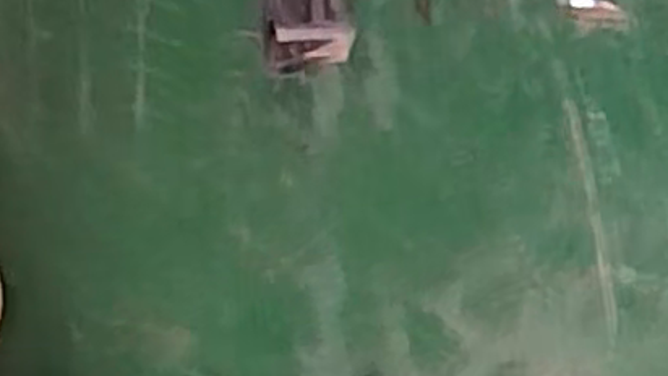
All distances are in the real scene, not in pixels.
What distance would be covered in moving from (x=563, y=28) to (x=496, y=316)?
18.9 centimetres

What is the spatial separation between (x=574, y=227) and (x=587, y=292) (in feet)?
0.130

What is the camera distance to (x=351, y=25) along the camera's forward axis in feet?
2.124

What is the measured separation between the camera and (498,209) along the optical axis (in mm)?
631

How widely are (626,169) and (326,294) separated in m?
0.190

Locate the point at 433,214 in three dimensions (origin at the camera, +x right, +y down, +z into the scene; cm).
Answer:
(5.7, 1.5, 63.1)

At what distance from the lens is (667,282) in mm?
607

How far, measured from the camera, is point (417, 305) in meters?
0.611

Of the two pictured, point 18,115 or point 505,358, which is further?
point 18,115

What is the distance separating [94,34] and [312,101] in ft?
0.466

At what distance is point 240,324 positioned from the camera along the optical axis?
2.011ft

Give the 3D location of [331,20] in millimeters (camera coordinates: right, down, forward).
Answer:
(-1, -98, 641)

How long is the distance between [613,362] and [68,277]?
11.93 inches

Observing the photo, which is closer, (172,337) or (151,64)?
(172,337)

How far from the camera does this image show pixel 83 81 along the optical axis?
677mm

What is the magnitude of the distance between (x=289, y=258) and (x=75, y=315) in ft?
0.393

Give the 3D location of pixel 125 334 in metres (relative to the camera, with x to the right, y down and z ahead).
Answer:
(-0.112, 0.080, 0.611)

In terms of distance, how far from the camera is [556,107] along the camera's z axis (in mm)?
652

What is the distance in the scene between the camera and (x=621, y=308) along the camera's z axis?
0.601 meters

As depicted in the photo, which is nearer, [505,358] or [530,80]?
[505,358]

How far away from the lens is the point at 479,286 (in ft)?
2.012
